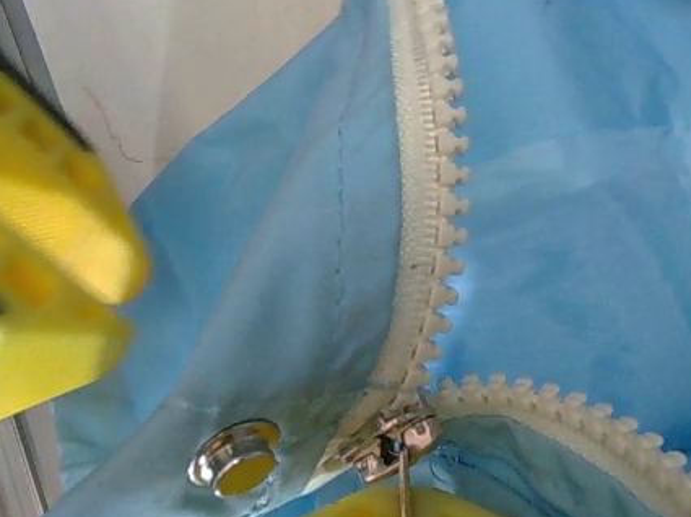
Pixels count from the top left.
larger camera distance point (46, 114) or point (335, 447)	Point (46, 114).
distance camera to point (191, 430)	9.8 cm.
camera range to point (51, 386)	13.4 cm.
point (54, 452) z distance from camera	27.1 cm.
estimated depth of point (578, 75)	17.6 cm.
